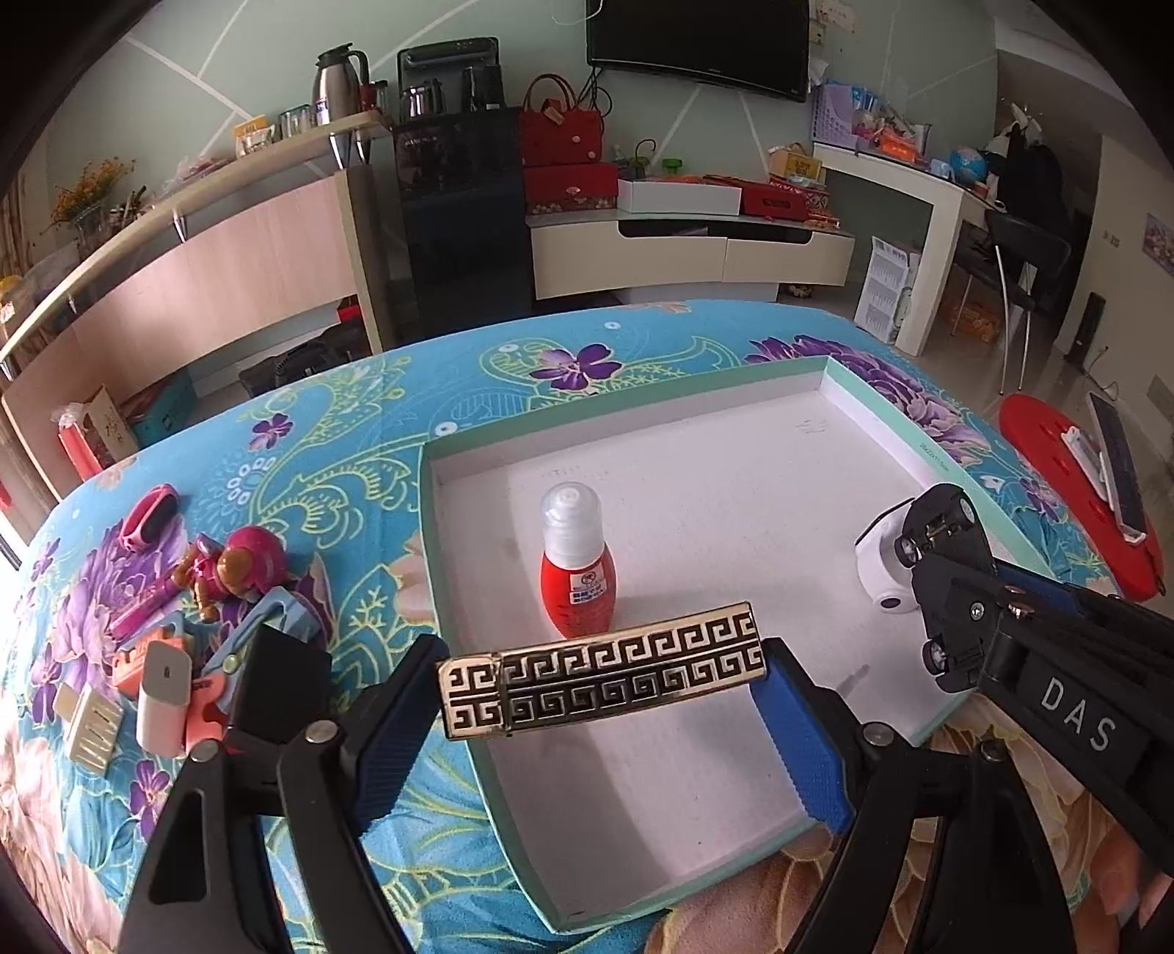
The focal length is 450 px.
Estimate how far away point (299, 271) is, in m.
0.98
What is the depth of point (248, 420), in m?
0.30
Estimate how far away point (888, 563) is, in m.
0.18
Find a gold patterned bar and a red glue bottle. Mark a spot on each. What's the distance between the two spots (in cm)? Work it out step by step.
Gold patterned bar: pixel (642, 667), depth ≈ 10.2 cm
Red glue bottle: pixel (577, 558), depth ≈ 14.1 cm
Gap in the image plane ≈ 2.8 cm
Depth gap = 14.1 - 10.2 = 3.9 cm
Total distance = √(gap in the image plane² + depth gap²) = √(2.8² + 3.9²) = 4.8 cm
